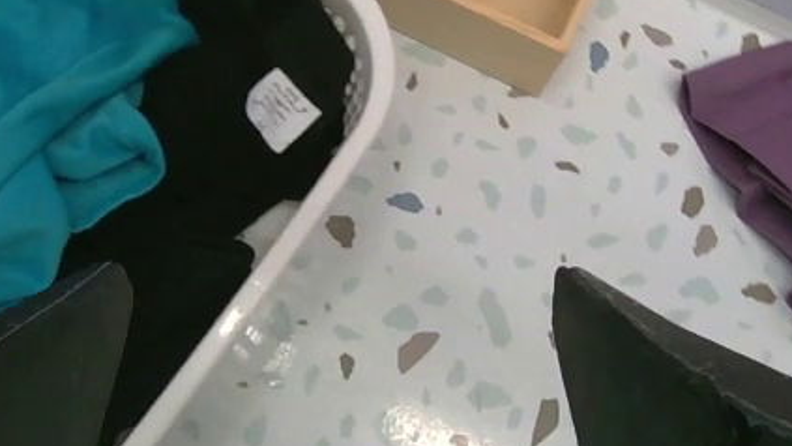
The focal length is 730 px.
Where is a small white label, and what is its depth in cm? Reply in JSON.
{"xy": [281, 111], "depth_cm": 33.3}
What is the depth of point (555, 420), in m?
0.367
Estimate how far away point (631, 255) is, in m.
0.402
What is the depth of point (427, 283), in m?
0.386
